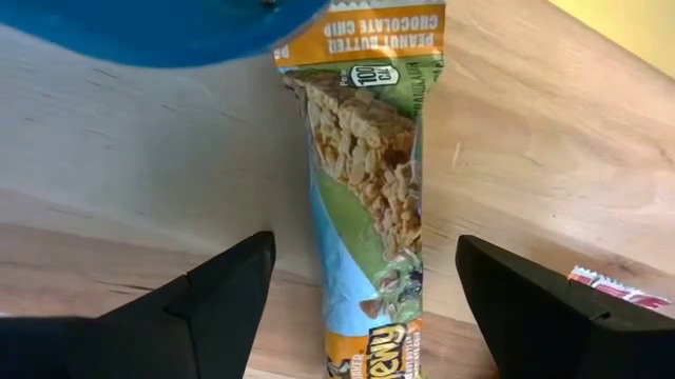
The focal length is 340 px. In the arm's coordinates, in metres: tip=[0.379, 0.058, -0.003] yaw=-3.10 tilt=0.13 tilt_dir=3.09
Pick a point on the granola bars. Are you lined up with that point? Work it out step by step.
Granola bars: at (369, 200)
Going straight down, the gripper lands at: (371, 251)
Offset right in the picture ~ -0.006 m
Offset up in the picture ~ 0.026 m
Picture right, in the arm's axes = (cos(yaw), sin(yaw)) = (cos(-3.10), sin(-3.10)) = (-0.999, -0.042)
Picture up, in the arm's axes = (-sin(yaw), cos(yaw)) = (0.042, -0.999)
Move = offset right * picture right + offset up * picture up = -0.006 * (-0.999, -0.042) + 0.026 * (0.042, -0.999) = (0.007, -0.026) m
Goal = tip + move = (0.379, 0.058) + (0.007, -0.026) = (0.386, 0.032) m
Distance to move = sqrt(0.007**2 + (-0.026)**2) = 0.027 m
Lined up (within 0.02 m)? 0.027 >= 0.02, so no
